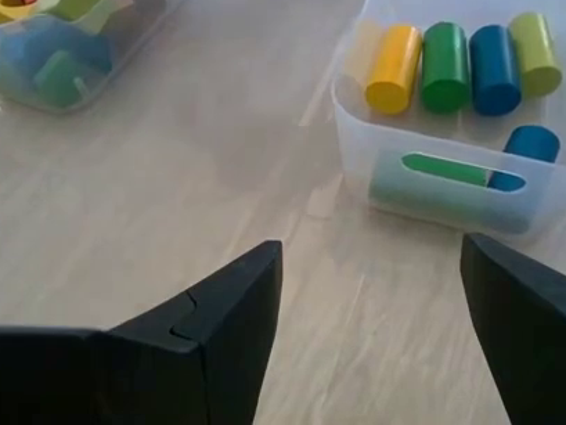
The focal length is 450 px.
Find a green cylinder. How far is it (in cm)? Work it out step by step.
Position in the image: (444, 46)
Opposite edges: (422, 67), (468, 67)
Apparent size = 468 - 422 = 46 px
True size ≈ 2.9 cm
Depth = focal length * true size / apparent size = 450 * 2.9 / 46 = 28.4 cm
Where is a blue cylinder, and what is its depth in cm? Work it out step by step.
Position in the image: (491, 46)
Opposite edges: (472, 71), (517, 69)
Apparent size = sqrt((517 - 472)^2 + (71 - 69)^2) = 45 px
True size ≈ 2.8 cm
Depth = focal length * true size / apparent size = 450 * 2.8 / 45 = 28.0 cm
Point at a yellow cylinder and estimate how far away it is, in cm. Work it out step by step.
Position in the image: (389, 86)
Opposite edges: (374, 63), (416, 75)
Apparent size = sqrt((416 - 374)^2 + (75 - 63)^2) = 44 px
True size ≈ 2.8 cm
Depth = focal length * true size / apparent size = 450 * 2.8 / 44 = 28.6 cm
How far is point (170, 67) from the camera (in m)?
0.342
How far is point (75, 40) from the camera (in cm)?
29.6
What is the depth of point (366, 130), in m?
0.207
